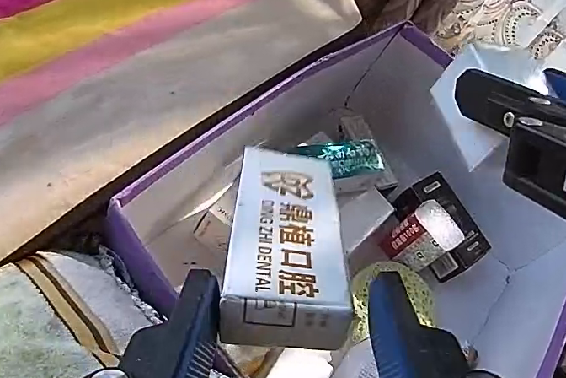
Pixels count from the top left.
Q: Let me know the depth of the purple-rimmed carton at (131, 249).
A. 22.7 cm
B. 40.3 cm
A: A
Q: distance camera the dental box at (287, 249)
A. 22.1 cm
B. 11.9 cm
A: B
Q: What's the grasp width for the dental box at (287, 249)?
A. 2.7 cm
B. 1.4 cm
C. 10.0 cm
D. 5.1 cm
A: A
